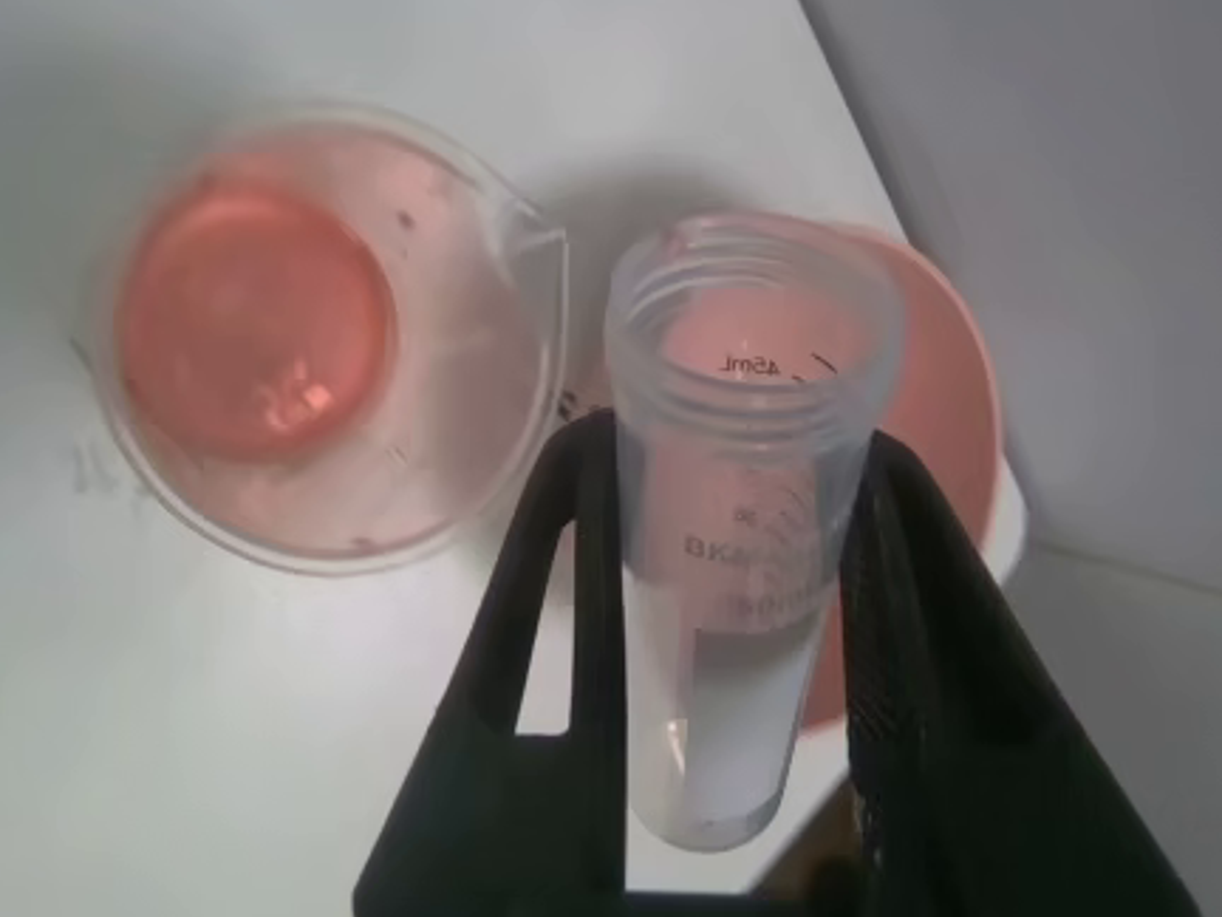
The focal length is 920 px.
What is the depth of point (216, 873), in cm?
26.3
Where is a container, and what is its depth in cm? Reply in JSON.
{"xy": [304, 329], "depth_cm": 24.6}
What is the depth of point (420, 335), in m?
0.27
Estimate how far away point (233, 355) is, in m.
0.24
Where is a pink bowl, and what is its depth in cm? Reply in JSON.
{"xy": [954, 397], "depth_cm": 30.0}
